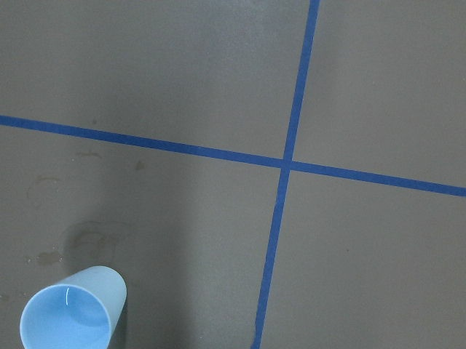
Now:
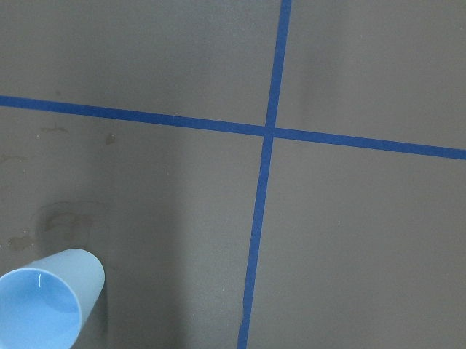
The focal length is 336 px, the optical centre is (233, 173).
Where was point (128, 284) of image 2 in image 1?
[148, 301]
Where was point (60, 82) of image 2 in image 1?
[96, 111]
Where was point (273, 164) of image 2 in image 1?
[288, 194]
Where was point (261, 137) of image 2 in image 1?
[279, 169]
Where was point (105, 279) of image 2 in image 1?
[126, 295]
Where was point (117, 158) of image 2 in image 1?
[145, 183]
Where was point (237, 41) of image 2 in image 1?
[260, 81]
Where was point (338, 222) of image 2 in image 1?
[347, 250]
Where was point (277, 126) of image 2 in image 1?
[293, 159]
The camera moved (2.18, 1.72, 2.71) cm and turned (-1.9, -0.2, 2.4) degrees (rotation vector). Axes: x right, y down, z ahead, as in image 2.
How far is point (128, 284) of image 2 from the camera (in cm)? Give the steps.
Match in image 1: (148, 301)
Lens distortion: small
Corrected for the turn = (148, 301) rotated by (1.9, 0.2, -2.4) degrees = (155, 292)
Disparity in x = 155 - 128 = 27 px
Pixels from centre = 155 - 233 = -78 px
Depth = (focal length * move right - pixels from centre * move ahead) / disparity = (336 * 2.18 - (-78) * 2.71) / 27 = (732.48 - (-211.38)) / 27 = 943.86 / 27 = 35.0 cm
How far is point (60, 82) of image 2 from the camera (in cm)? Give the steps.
Match in image 1: (96, 111)
Lens distortion: small
Corrected for the turn = (96, 111) rotated by (1.9, 0.2, -2.4) degrees = (94, 105)
Disparity in x = 94 - 60 = 34 px
Pixels from centre = 94 - 233 = -139 px
Depth = (focal length * move right - pixels from centre * move ahead) / disparity = (336 * 2.18 - (-139) * 2.71) / 34 = (732.48 - (-376.69)) / 34 = 1109.17 / 34 = 32.6 cm
